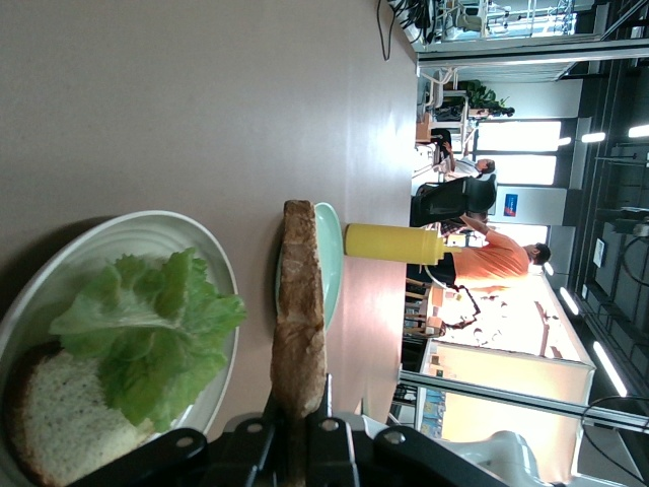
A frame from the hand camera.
Need the closer of the point at (x=231, y=223) and the point at (x=167, y=420) to the camera.
=> Closer: the point at (x=167, y=420)
Camera-to-lettuce located at (x=153, y=336) range?
=> 23.5 cm or so.
Give me the depth of the point at (x=130, y=105).
=> Estimated at 26.2 cm.
Looking at this photo, what's the depth of the point at (x=472, y=49)?
=> About 138.5 cm.
What's the distance to the point at (x=295, y=93) from the camera position?
=> Looks like 49.9 cm.
What's the straight distance from the point at (x=472, y=49) over to the lettuce located at (x=153, y=336)?
=> 151.0 cm
Measure the point at (x=231, y=223) to the point at (x=130, y=105), straight line.
=> approx 14.9 cm
Please identify which of the point at (x=369, y=339) and the point at (x=405, y=215) is nearest the camera.
=> The point at (x=369, y=339) is nearer.
